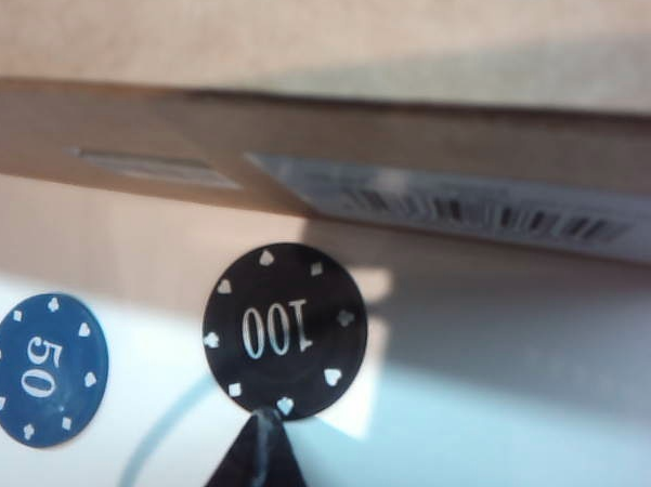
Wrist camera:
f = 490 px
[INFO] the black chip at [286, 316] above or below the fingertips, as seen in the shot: above
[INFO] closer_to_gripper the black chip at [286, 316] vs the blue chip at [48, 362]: the black chip
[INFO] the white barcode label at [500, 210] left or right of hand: right
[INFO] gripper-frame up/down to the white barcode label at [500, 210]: 0.048 m up
